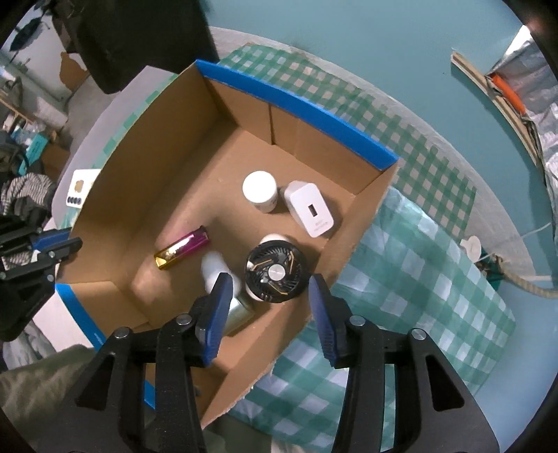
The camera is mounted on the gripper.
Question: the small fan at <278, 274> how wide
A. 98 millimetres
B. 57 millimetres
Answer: B

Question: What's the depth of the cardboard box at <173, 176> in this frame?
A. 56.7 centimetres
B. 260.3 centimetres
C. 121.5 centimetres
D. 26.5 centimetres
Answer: D

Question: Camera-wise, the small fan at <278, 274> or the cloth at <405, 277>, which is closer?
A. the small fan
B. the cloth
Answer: A

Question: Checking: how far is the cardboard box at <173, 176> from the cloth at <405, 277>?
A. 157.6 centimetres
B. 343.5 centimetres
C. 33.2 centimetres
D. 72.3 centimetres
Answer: C

